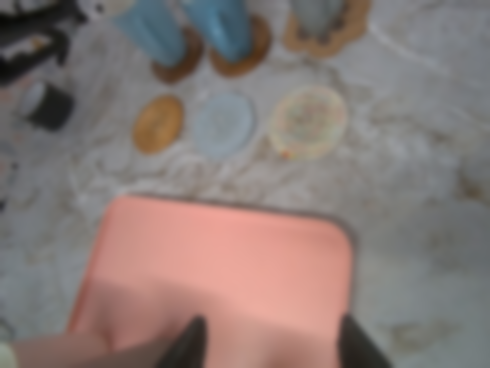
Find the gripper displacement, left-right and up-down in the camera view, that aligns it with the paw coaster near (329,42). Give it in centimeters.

right by 8.4 centimetres; up by 12.9 centimetres

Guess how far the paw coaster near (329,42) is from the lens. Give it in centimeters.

31.5 centimetres

